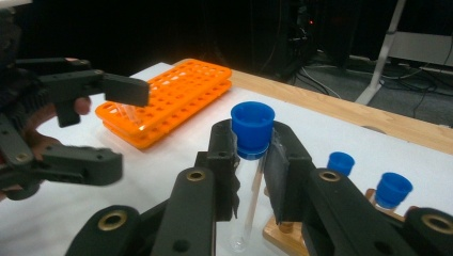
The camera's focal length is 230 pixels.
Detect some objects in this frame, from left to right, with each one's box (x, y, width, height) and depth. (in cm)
1. orange test tube rack: [95, 60, 137, 89]; 41.9 cm
2. wooden test tube rack: [263, 189, 141, 67]; 22.8 cm

